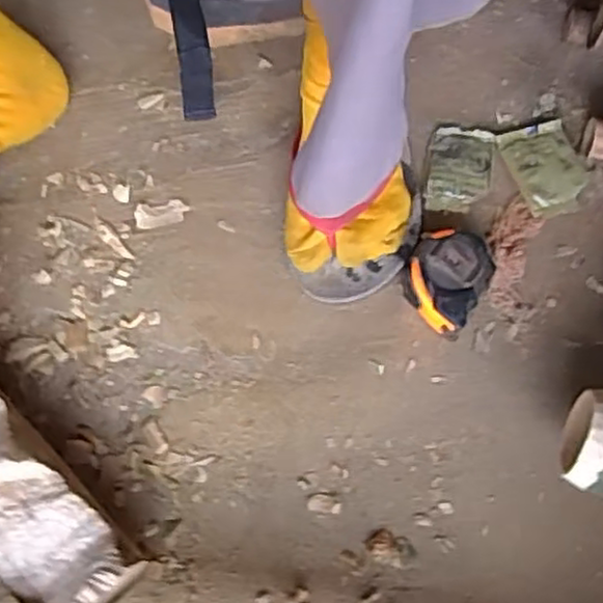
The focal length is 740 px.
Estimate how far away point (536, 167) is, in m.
0.587
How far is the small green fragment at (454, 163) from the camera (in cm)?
59.4
